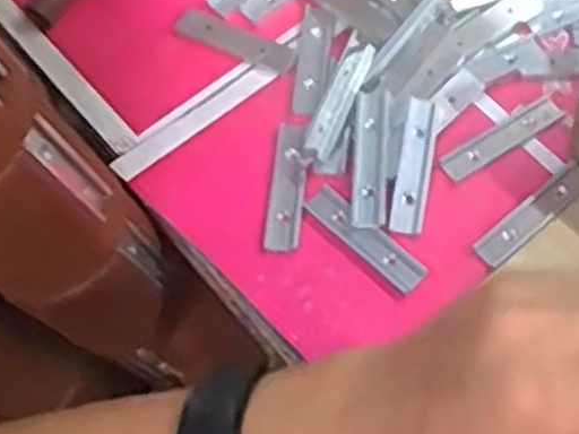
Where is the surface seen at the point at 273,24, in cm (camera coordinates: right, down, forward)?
(-0.8, -12.2, 55.2)

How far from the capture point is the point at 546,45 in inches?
19.78

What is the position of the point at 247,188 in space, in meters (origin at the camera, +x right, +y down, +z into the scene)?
(-0.021, -0.017, 0.502)

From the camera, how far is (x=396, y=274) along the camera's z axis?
1.523 feet

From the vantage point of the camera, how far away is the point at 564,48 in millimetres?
502

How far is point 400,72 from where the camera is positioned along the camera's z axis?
1.622 feet

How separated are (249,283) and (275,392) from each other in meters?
0.15

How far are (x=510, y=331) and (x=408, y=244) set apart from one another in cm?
20.1

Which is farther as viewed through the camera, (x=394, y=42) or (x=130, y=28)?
(x=130, y=28)

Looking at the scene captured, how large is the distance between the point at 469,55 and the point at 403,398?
0.864 feet

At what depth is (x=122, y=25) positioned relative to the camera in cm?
56.4

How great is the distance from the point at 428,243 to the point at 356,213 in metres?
0.04

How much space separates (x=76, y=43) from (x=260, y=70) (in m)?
0.12

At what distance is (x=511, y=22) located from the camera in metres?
0.51

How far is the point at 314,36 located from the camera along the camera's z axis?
540mm

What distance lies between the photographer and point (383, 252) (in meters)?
0.47

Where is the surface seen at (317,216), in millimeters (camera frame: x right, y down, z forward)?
(17, -1, 484)

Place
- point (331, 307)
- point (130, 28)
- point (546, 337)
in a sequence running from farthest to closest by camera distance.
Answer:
point (130, 28) → point (331, 307) → point (546, 337)

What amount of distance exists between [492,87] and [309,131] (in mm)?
110

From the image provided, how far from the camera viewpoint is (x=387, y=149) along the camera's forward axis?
1.579 ft

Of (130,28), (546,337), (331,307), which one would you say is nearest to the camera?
(546,337)

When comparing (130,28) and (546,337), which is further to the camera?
(130,28)
